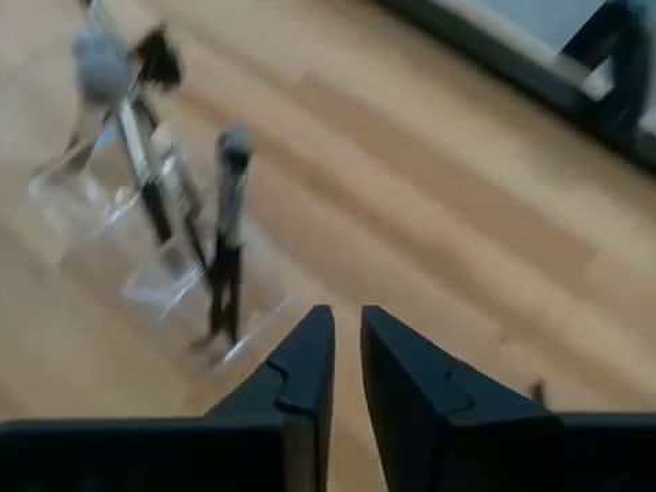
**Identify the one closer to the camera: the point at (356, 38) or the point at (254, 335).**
The point at (254, 335)

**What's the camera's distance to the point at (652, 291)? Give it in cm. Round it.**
Roughly 29cm

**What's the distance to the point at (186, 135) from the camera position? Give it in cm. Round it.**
Roughly 30cm

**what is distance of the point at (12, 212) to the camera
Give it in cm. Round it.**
Roughly 28cm

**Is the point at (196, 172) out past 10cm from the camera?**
Yes

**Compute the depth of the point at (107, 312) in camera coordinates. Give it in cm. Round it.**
Roughly 27cm

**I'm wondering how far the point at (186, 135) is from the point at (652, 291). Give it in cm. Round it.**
Roughly 32cm

